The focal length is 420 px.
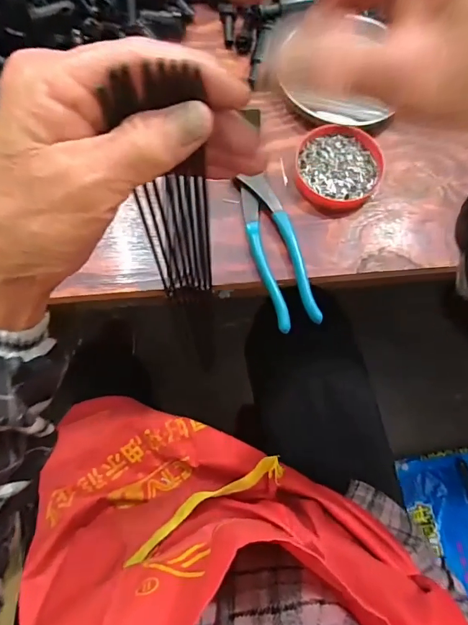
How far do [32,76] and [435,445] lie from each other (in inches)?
50.74

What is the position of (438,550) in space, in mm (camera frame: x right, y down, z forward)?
(459, 533, 947)

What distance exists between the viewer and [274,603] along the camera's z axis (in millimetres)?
204

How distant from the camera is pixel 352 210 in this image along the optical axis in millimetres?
388

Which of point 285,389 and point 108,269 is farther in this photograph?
point 285,389

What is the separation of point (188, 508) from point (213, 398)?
305 millimetres

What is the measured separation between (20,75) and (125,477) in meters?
0.448

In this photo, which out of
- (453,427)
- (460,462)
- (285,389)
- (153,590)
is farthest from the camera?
(453,427)

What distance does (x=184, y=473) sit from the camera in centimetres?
50.2

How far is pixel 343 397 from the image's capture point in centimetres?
52.5

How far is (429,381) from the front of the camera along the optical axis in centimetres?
116.2

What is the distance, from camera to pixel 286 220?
37.2cm

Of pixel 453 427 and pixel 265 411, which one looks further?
pixel 453 427

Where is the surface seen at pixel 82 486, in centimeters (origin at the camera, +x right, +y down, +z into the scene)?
(-17.7, 20.4, 49.6)

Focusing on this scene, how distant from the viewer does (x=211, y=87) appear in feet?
0.545

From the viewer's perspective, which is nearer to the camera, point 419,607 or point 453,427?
point 419,607

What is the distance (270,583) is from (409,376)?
3.563 ft

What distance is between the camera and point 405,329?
115.8 cm

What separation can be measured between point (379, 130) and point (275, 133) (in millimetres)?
104

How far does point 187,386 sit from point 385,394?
28.82 inches

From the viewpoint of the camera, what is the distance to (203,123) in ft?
0.556

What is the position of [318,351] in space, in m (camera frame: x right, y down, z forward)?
(0.108, 0.050, 0.540)

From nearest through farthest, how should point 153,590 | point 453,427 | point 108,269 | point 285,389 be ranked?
1. point 153,590
2. point 108,269
3. point 285,389
4. point 453,427
